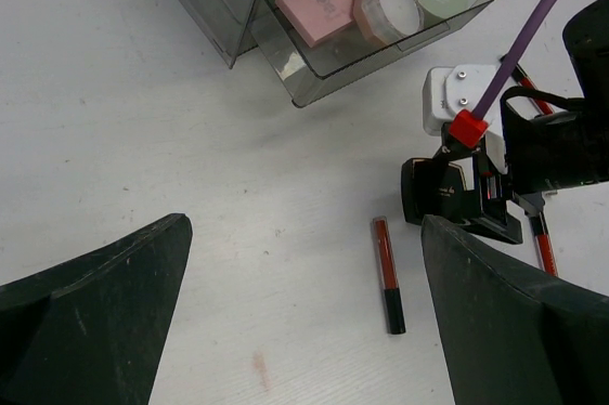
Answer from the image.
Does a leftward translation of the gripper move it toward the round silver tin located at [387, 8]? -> no
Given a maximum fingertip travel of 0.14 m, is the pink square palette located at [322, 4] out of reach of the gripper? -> yes
